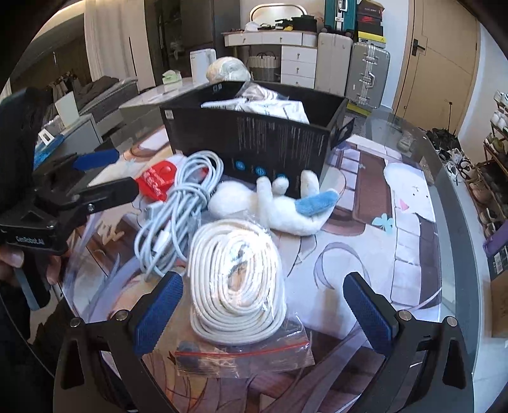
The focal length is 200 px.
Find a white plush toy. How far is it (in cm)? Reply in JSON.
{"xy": [302, 217], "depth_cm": 14.0}
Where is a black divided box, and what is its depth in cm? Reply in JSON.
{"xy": [254, 145], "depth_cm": 15.3}
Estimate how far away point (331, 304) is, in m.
0.117
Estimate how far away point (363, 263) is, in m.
0.136
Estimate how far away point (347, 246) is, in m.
0.146
